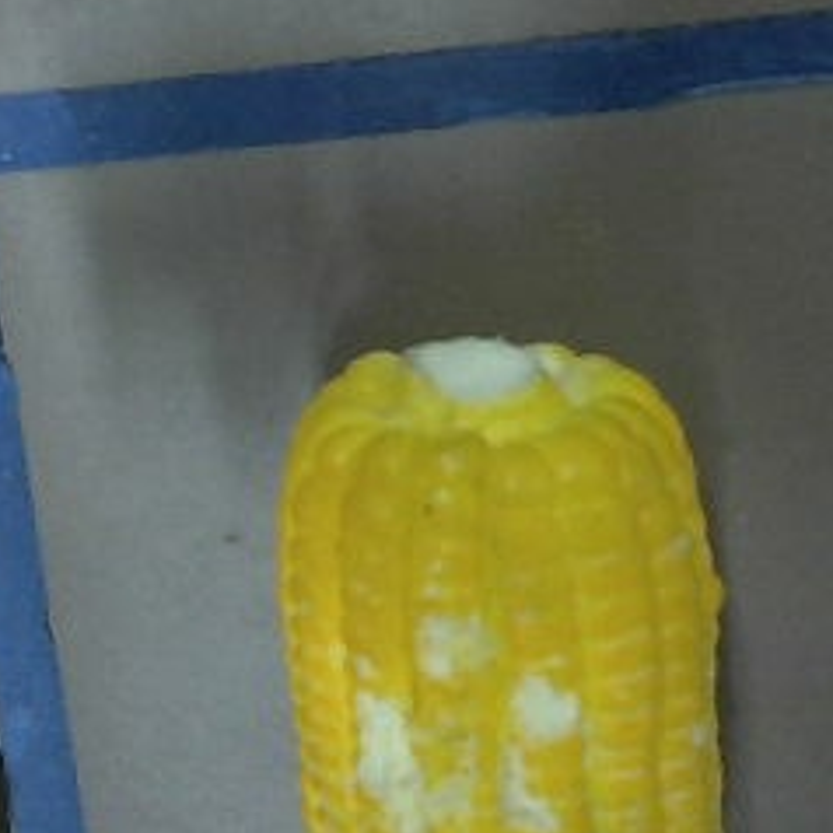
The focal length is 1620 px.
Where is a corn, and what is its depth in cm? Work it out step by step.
Location: (502, 596)
Edges: (295, 698), (711, 683)
Size in pixels = √((711 − 295)² + (698 − 683)²) = 416 px
Actual size ≈ 4.7 cm
Distance = focal length × actual size / size in pixels = 1620 × 4.7 / 416 = 18.3 cm
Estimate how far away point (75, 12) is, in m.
0.204
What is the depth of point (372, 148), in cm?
20.7
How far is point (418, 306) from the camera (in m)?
0.211
